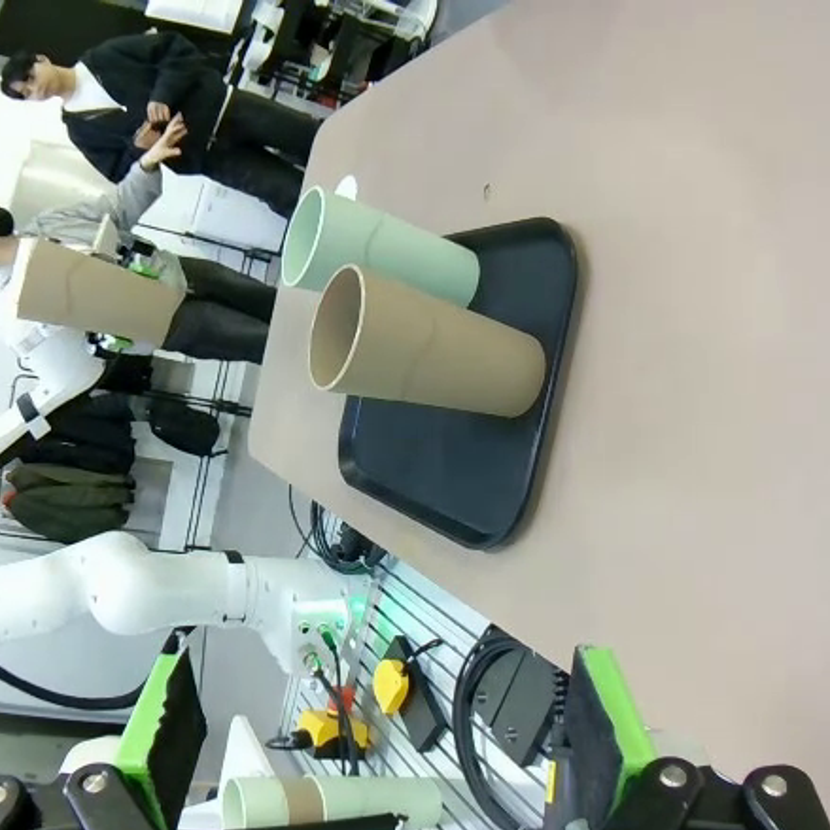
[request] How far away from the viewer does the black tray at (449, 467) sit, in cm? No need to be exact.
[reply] approximately 59 centimeters
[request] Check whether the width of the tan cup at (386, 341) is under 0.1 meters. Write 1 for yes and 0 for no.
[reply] 1
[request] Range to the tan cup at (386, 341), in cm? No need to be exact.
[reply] approximately 42 centimeters
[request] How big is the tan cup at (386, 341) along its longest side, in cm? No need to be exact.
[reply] approximately 17 centimeters
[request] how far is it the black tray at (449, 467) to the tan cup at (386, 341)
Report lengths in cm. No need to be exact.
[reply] approximately 19 centimeters
